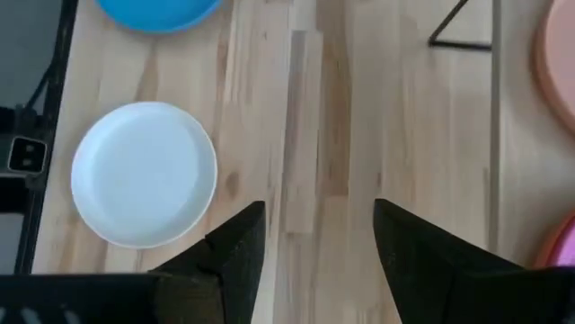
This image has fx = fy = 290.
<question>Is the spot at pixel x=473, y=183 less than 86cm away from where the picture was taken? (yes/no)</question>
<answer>yes</answer>
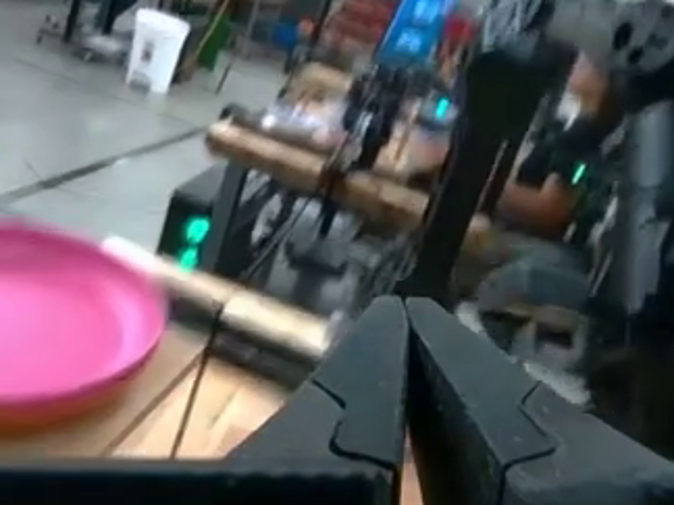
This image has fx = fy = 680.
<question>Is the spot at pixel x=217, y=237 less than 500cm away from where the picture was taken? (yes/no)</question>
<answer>yes</answer>
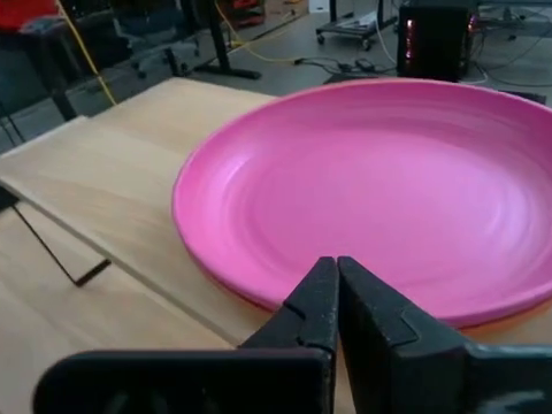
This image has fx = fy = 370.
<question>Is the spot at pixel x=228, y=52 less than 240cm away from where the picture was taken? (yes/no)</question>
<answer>no</answer>
